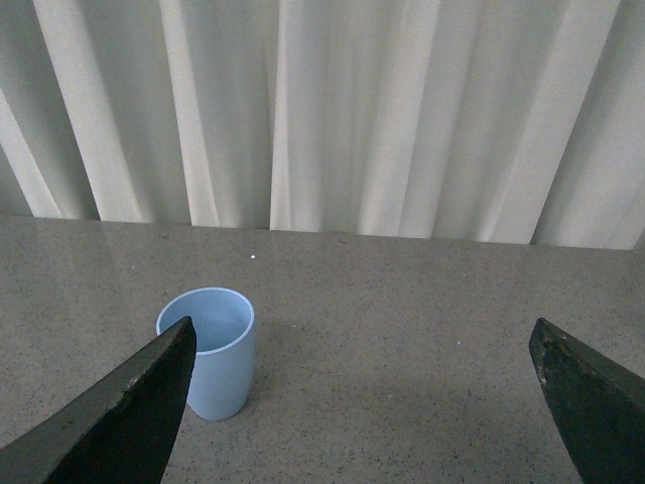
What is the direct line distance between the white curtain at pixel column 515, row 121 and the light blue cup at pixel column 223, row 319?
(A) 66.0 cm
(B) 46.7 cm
B
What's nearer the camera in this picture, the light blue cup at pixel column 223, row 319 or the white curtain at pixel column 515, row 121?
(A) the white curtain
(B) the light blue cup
B
